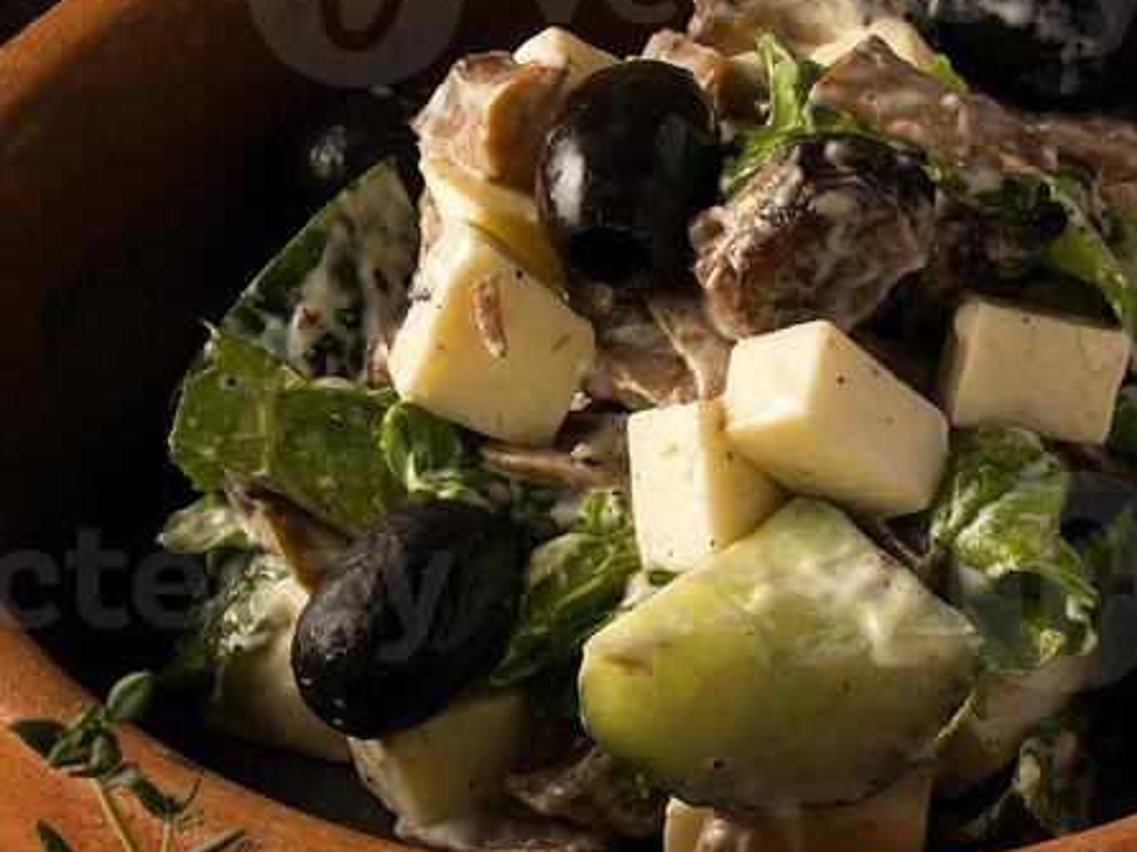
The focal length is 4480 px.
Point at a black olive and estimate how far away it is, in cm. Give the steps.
Position in the image: (409, 618)
Endpoints: (319, 715), (500, 516)
Span in pixels = √((500 − 319)² + (715 − 516)²) = 269 px
Physical span ≈ 2.4 cm
Depth = focal length × physical span ÷ span in pixels = 4480 × 2.4 ÷ 269 = 40.0 cm
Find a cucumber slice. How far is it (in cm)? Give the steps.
Position in the image: (783, 672)
Endpoints: (585, 707), (972, 636)
Span in pixels = √((972 − 585)² + (707 − 636)²) = 393 px
Physical span ≈ 3.5 cm
Depth = focal length × physical span ÷ span in pixels = 4480 × 3.5 ÷ 393 = 39.9 cm
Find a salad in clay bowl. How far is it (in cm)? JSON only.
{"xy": [776, 437], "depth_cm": 39.4}
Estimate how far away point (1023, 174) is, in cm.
42.5
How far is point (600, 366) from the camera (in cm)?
42.2
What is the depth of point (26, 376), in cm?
44.2
